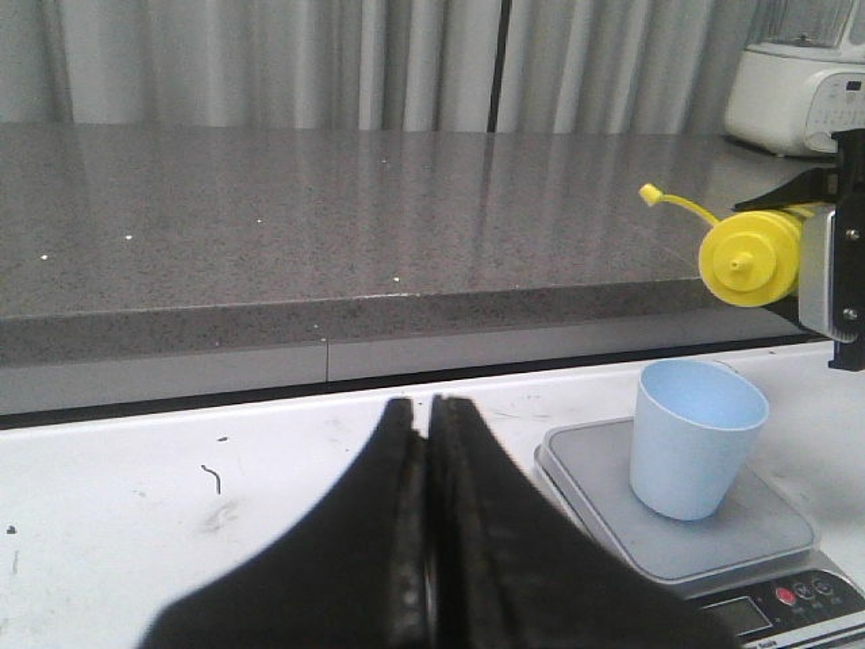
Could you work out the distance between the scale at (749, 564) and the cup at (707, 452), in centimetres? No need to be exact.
8

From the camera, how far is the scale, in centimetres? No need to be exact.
40

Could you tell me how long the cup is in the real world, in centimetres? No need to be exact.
10

